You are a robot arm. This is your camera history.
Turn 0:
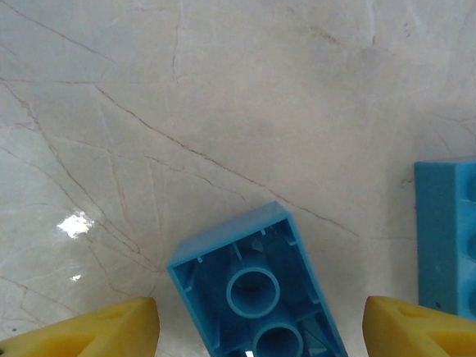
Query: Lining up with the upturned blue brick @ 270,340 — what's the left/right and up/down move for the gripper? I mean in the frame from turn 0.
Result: 3 mm to the right, then 1 mm down
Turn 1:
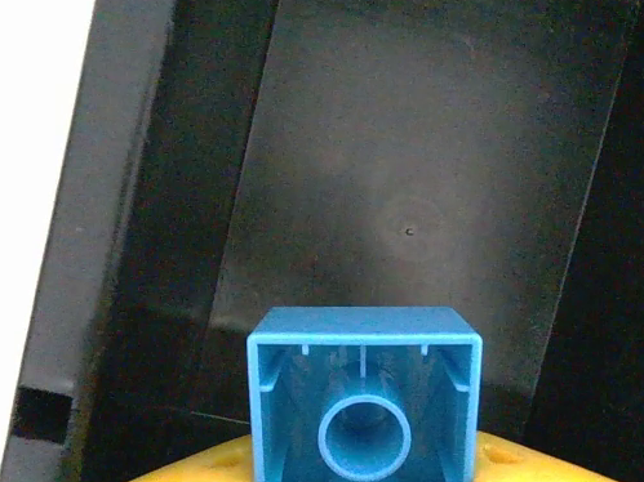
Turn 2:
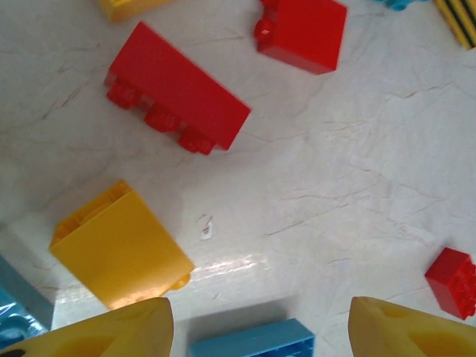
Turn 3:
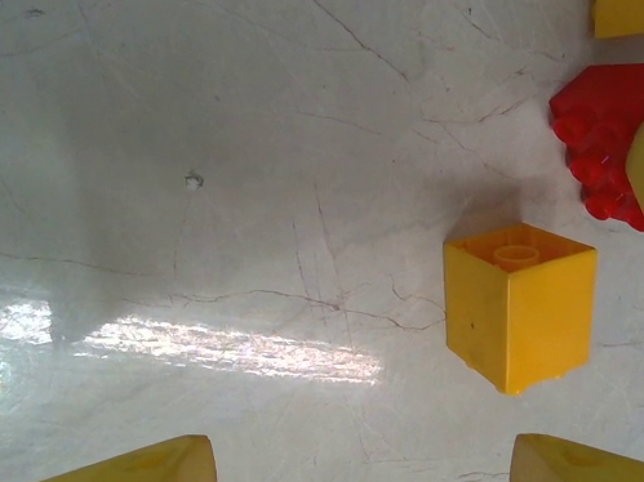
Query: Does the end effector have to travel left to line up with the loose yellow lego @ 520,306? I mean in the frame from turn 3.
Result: No
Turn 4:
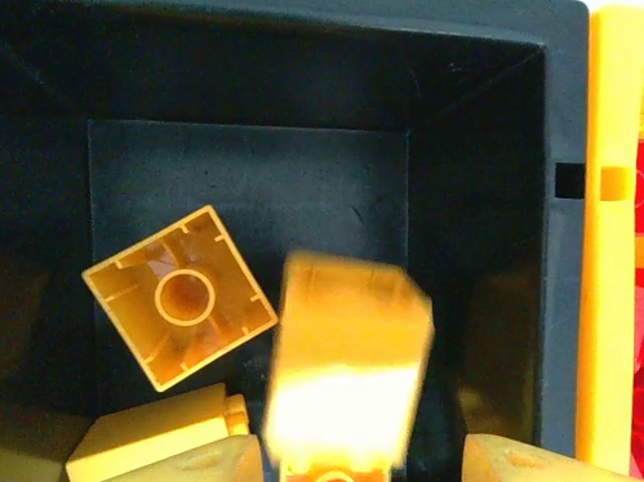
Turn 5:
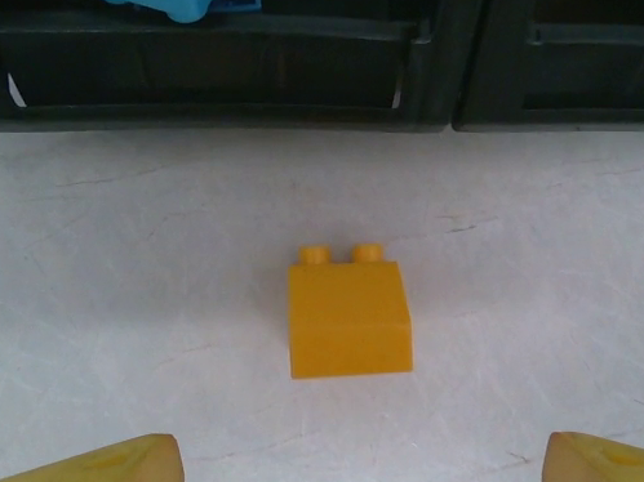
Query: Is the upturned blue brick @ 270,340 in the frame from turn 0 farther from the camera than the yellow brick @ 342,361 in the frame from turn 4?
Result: No
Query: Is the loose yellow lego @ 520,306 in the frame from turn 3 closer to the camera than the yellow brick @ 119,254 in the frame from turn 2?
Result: No
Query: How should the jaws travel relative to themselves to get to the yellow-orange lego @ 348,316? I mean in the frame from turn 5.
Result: 3 mm to the left, then 4 mm up, then 45 mm forward
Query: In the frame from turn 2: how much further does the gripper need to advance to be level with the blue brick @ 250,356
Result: Roughly 34 mm
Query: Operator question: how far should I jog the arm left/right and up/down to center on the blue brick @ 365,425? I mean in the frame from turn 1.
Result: 1 mm to the right, then 10 mm up
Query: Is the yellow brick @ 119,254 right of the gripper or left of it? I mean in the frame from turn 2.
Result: Left
